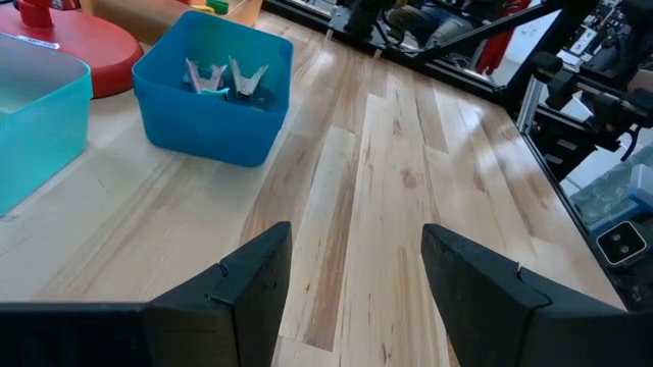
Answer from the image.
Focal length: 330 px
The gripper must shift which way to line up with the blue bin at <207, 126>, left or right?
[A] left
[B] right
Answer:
[A]
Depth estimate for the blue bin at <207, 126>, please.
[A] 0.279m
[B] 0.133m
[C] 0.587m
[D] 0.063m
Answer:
[A]
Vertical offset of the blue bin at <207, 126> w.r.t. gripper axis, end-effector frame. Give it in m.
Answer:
up 0.008m
